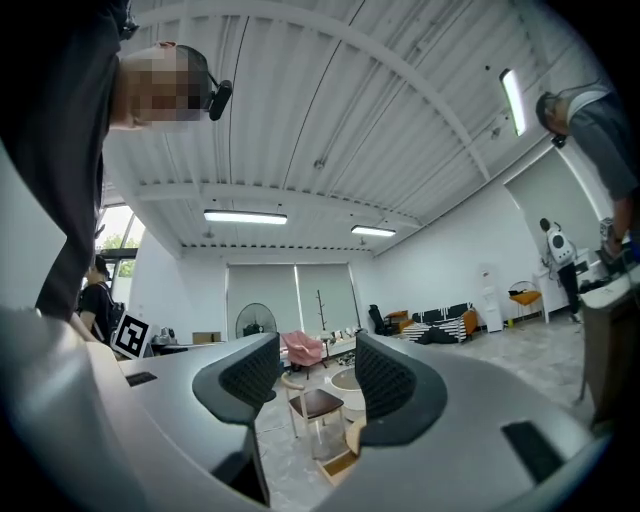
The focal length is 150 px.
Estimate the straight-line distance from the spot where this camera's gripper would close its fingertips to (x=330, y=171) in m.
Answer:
2.148

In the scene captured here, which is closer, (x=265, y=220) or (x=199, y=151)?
(x=199, y=151)

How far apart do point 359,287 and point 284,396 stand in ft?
10.925

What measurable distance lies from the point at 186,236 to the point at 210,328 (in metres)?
1.970

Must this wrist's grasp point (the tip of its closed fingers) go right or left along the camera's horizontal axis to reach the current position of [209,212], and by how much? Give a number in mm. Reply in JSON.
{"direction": "left", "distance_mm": 1385}

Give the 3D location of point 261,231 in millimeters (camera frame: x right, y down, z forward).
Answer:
(-1128, -594, 2946)

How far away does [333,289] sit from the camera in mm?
4131

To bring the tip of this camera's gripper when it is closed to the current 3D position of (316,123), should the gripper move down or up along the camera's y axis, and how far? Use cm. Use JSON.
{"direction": "up", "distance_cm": 144.5}

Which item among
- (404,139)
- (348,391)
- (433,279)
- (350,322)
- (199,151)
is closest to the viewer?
(348,391)

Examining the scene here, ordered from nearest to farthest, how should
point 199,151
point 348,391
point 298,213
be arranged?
point 348,391 < point 199,151 < point 298,213

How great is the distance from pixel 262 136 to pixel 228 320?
3.381 meters

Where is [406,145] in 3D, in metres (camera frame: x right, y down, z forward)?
(1.143, -1.476, 1.497)

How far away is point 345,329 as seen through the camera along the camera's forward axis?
3.815 metres

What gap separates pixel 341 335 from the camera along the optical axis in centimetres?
367.0

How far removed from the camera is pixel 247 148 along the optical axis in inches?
53.18

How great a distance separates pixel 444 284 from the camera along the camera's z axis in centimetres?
284.5

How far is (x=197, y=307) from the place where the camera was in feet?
8.695

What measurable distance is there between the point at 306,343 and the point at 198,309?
7.890 feet

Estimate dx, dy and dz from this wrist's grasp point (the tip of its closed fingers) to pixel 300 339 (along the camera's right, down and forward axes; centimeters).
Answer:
(-34.8, 163.9, 292.8)

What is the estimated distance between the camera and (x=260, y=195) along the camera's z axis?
185.8cm

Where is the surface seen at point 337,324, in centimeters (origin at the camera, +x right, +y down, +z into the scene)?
(53.9, 168.5, 381.1)

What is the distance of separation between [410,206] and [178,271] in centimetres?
523.3

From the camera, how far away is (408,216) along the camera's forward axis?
10.284ft

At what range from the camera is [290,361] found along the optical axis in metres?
2.829

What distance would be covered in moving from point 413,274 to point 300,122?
4.040 m

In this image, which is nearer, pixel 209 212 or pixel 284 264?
pixel 209 212
